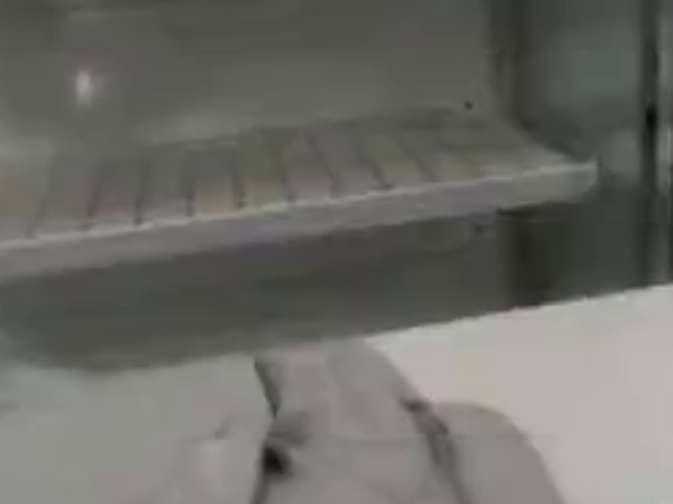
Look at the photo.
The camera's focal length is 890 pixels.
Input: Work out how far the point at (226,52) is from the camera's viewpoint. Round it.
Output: Approximately 1.33 metres.
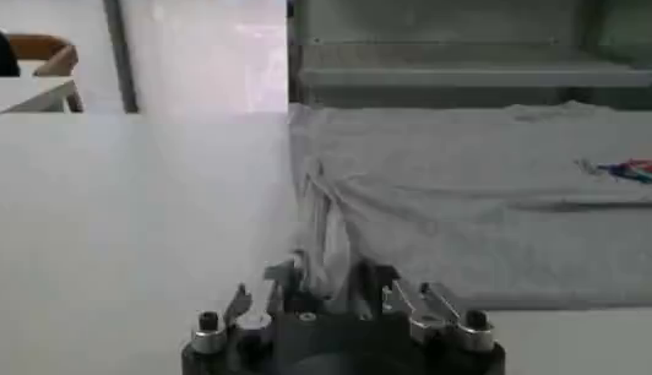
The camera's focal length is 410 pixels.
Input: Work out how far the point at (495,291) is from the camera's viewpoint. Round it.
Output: Approximately 0.22 metres.
